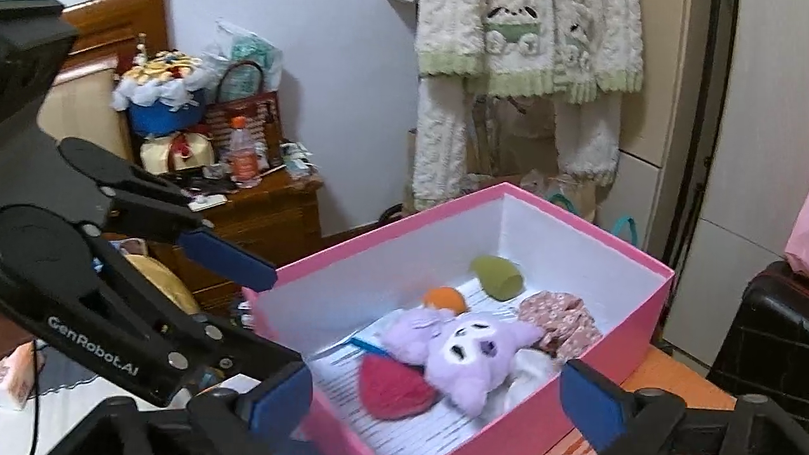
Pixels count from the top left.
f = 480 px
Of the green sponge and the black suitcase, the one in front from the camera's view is the green sponge.
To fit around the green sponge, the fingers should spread 4.0 cm.
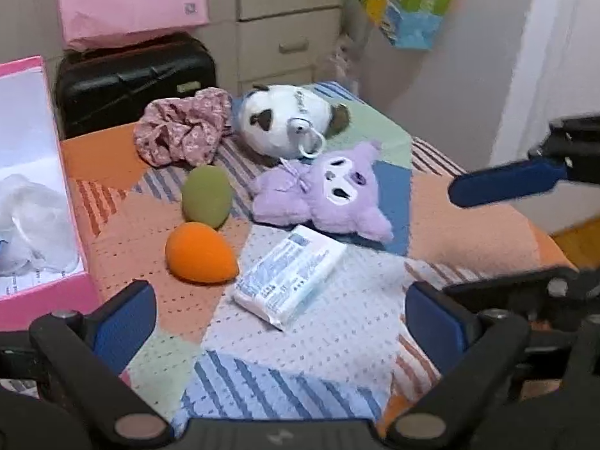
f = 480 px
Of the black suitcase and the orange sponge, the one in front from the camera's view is the orange sponge.
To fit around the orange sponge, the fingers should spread 4.7 cm.
